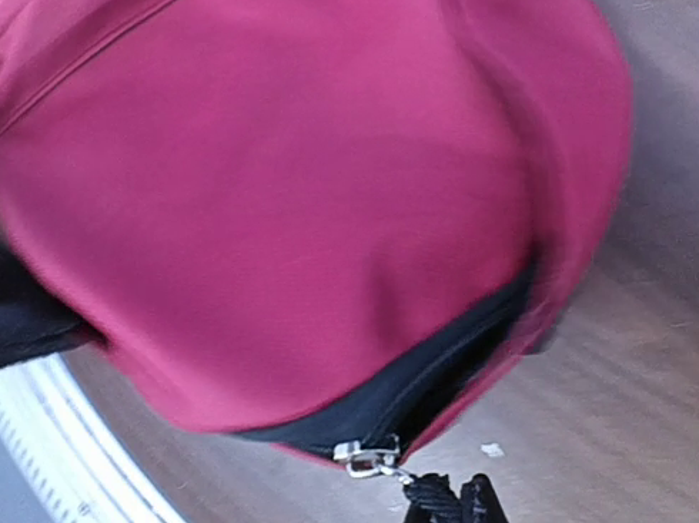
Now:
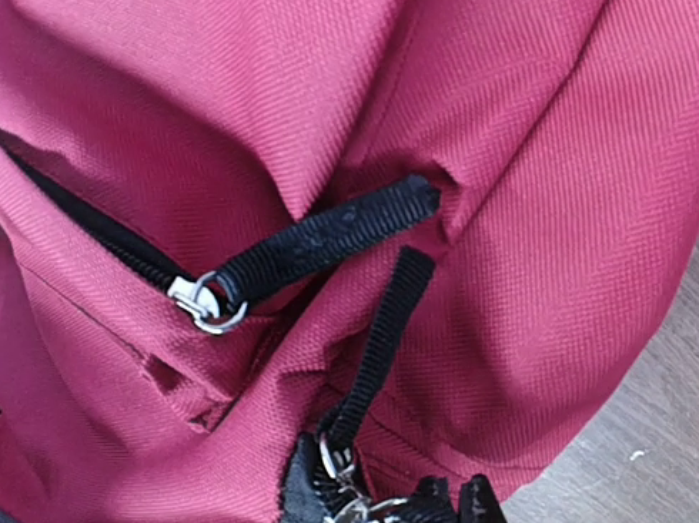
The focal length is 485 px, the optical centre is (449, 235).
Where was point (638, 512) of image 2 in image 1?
[541, 388]
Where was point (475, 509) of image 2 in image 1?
on the gripper
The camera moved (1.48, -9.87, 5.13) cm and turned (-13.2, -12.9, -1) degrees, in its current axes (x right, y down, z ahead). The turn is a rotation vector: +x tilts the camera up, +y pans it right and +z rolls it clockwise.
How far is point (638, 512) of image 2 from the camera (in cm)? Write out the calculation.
Same point in image 1: (541, 388)
Lens distortion: too large to triangulate
Estimated depth ≈ 18.1 cm
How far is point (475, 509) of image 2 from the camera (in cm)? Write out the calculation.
Same point in image 1: it moves with the camera, so can't triangulate
Estimated depth ≈ 7.5 cm
